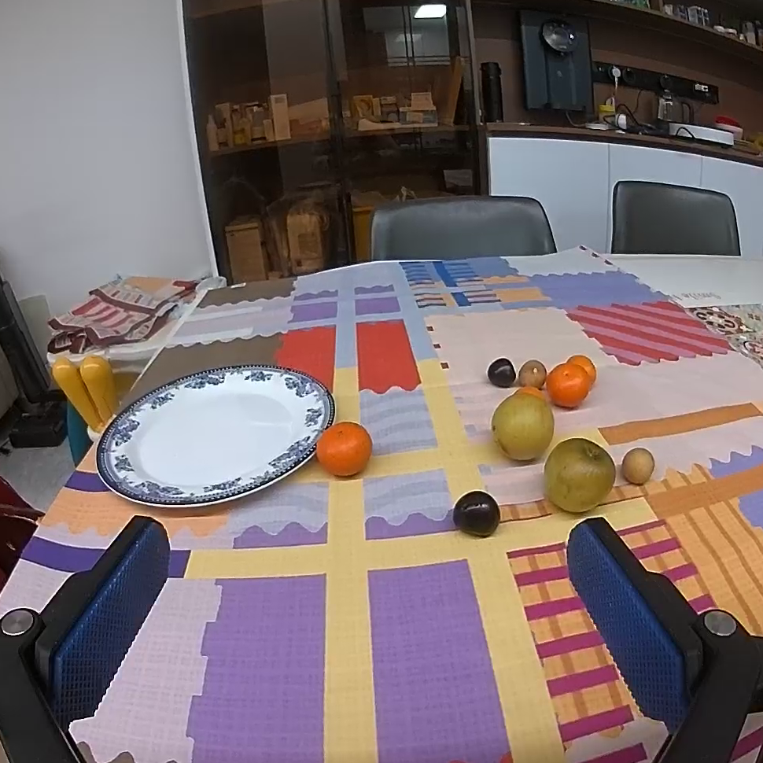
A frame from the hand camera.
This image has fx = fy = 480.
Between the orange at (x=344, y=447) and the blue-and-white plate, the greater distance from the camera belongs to the blue-and-white plate.
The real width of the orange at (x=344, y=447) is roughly 40 mm.
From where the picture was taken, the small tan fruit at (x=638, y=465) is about 304 mm away.
